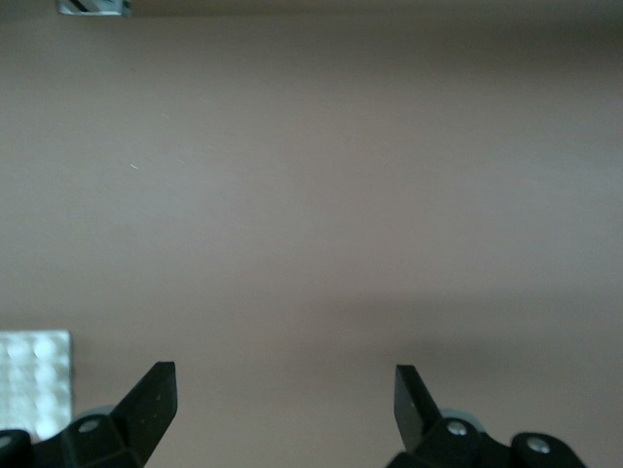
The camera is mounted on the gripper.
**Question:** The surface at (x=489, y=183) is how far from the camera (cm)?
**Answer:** 46.5 cm

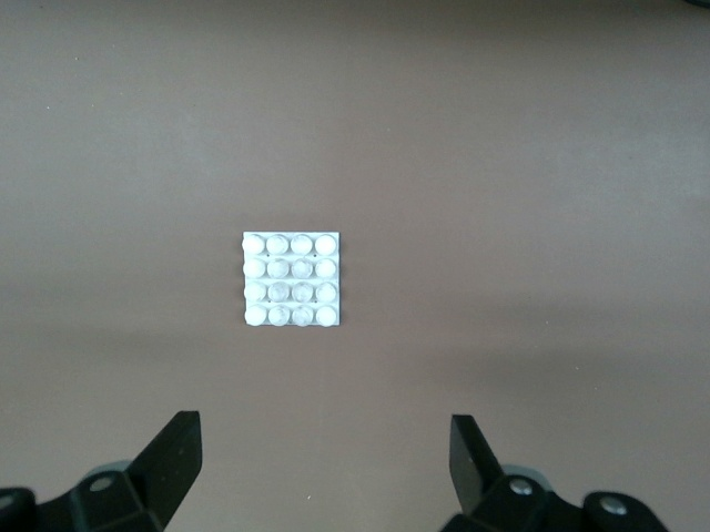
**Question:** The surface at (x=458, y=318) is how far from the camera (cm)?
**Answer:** 58.1 cm

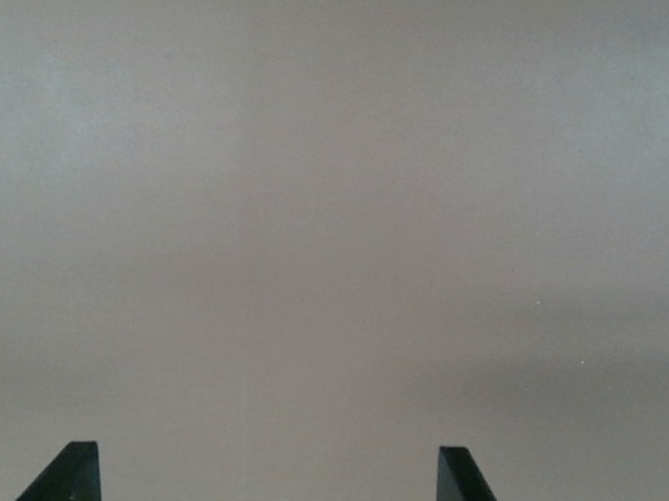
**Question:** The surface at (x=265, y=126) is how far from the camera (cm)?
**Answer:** 57.1 cm

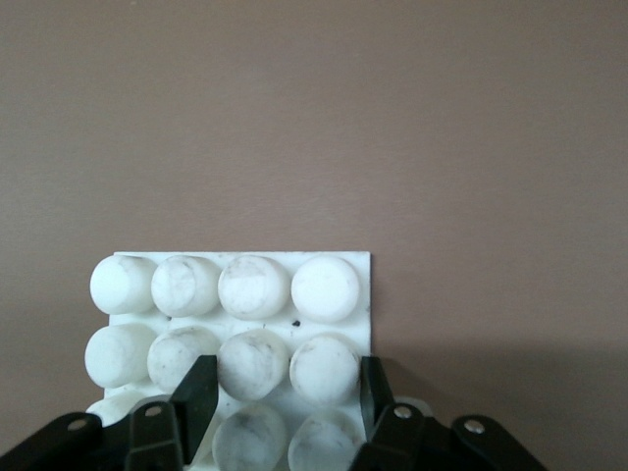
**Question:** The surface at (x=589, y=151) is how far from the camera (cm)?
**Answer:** 15.1 cm

